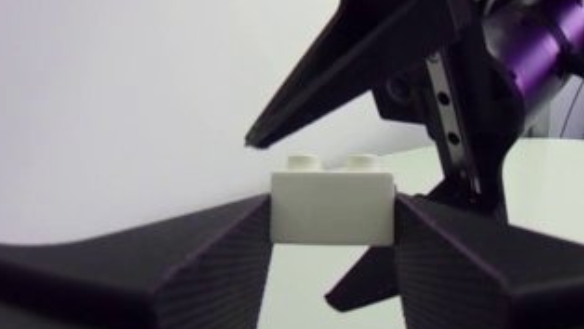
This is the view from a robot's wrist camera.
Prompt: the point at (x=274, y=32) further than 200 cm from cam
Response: no

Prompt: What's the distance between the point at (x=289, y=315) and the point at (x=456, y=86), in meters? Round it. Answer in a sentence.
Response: The point at (x=289, y=315) and the point at (x=456, y=86) are 0.39 m apart.

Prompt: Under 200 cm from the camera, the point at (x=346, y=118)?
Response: yes

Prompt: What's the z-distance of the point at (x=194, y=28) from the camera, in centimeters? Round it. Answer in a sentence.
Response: The z-distance from the camera to the point at (x=194, y=28) is 64 cm.

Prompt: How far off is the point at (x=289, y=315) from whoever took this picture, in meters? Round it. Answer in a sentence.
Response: In this image, the depth of the point at (x=289, y=315) is roughly 0.48 m.

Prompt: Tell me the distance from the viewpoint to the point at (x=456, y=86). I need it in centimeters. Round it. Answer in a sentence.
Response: The camera is separated from the point at (x=456, y=86) by 16 cm.

